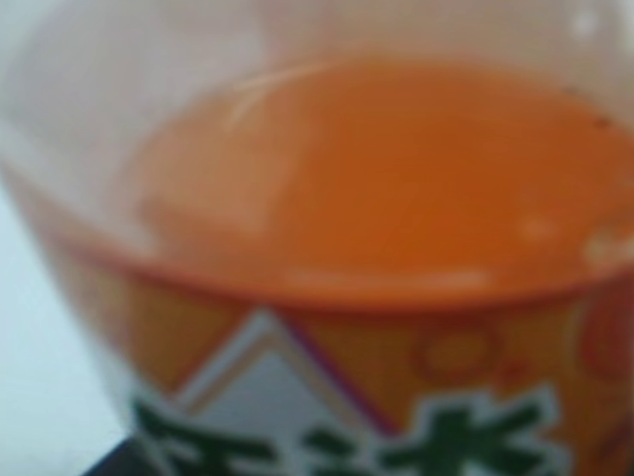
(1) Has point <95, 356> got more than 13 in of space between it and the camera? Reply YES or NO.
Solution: NO.
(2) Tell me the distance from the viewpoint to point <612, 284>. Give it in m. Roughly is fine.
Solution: ~0.25 m.
